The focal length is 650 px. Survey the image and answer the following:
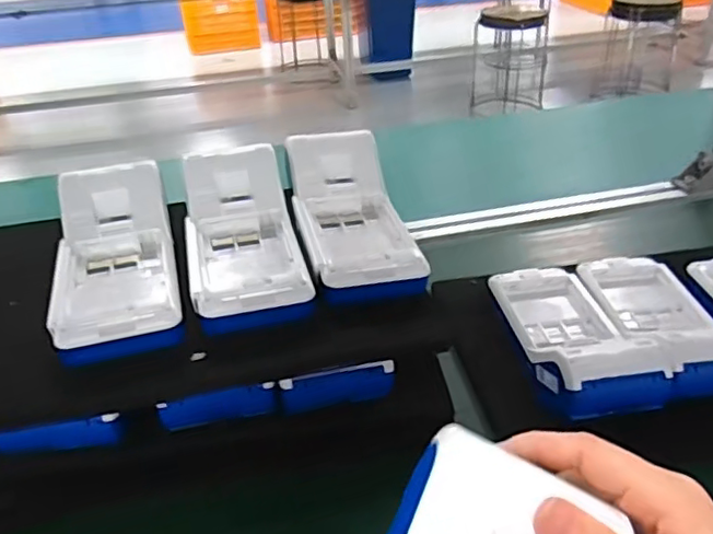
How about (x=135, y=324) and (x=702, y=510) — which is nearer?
(x=702, y=510)

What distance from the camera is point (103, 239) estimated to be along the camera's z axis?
492 millimetres

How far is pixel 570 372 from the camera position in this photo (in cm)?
45.3

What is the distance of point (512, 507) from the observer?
22.8 centimetres

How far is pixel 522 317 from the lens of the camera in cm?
58.6

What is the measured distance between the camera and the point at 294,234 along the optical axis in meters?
0.499

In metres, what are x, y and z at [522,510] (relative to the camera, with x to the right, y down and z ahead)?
(0.058, 0.086, 0.228)

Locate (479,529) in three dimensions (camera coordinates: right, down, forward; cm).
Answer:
(4.2, 8.9, 22.1)

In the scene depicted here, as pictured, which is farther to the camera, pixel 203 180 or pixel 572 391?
pixel 203 180

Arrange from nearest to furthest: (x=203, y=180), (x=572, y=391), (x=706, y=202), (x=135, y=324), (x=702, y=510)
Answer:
(x=702, y=510) → (x=135, y=324) → (x=572, y=391) → (x=203, y=180) → (x=706, y=202)

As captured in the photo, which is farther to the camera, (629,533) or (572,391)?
(572,391)

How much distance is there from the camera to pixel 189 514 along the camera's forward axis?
481 millimetres

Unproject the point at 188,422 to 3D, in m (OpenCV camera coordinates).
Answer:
(-0.109, 0.102, 0.422)

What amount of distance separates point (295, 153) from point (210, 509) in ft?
0.953

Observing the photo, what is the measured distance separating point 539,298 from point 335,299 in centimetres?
24.5

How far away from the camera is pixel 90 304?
42.3 cm

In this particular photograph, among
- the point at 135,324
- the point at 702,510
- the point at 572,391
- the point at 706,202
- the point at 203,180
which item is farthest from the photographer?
the point at 706,202

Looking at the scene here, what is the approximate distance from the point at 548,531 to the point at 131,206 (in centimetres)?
39.9

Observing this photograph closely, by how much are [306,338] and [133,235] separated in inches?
6.63

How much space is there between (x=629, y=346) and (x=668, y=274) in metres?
0.170

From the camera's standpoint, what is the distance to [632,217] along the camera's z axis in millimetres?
812

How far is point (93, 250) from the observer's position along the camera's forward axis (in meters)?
0.487

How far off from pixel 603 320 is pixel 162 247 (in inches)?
14.44
